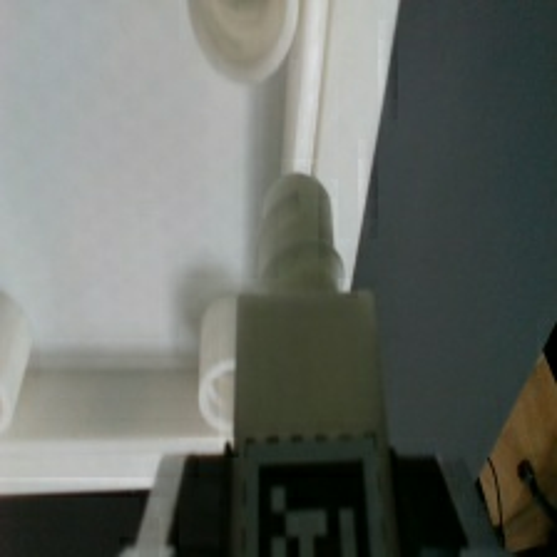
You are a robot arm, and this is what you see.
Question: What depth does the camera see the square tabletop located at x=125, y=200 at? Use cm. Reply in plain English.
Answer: Around 17.2 centimetres.

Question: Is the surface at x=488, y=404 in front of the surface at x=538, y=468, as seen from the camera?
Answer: Yes

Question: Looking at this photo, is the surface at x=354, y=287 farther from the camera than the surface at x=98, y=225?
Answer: Yes

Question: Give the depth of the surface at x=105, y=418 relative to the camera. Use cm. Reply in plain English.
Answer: Looks like 19.9 centimetres.

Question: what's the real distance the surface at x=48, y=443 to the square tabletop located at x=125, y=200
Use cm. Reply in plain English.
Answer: The distance is about 8.3 centimetres.

